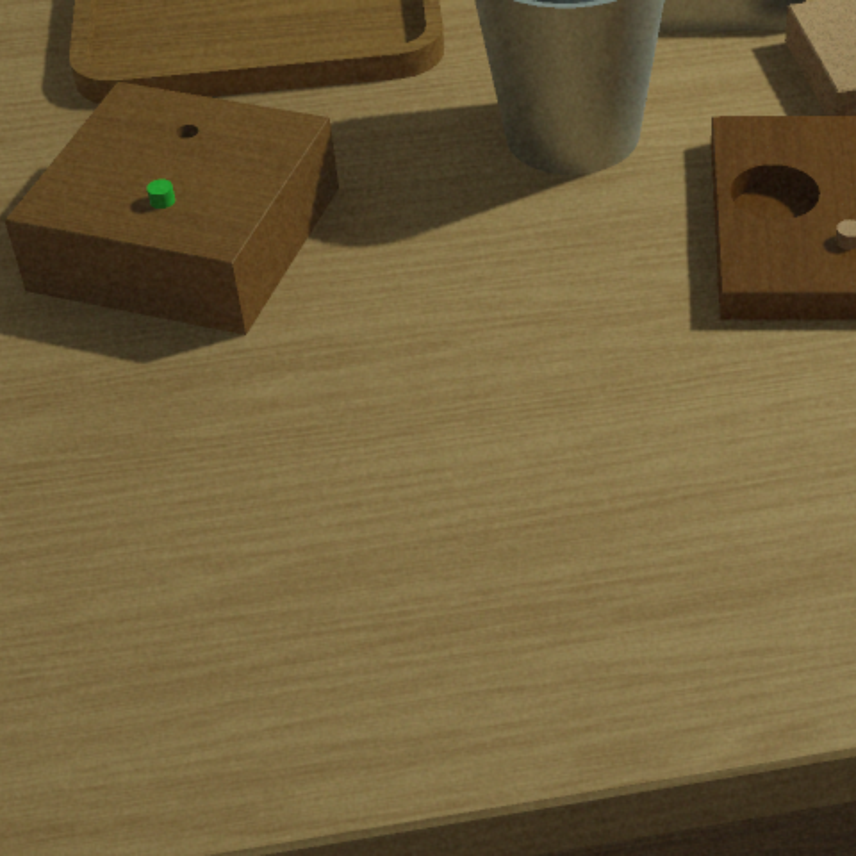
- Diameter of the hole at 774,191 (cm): 4
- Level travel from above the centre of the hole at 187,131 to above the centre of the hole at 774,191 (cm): 25
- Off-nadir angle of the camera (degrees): 45
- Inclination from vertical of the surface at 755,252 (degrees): 90
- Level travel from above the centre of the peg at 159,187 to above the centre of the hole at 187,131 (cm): 5
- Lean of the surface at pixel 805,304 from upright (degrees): 0
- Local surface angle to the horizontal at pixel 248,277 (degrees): 90
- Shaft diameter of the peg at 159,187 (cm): 1
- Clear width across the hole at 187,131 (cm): 1
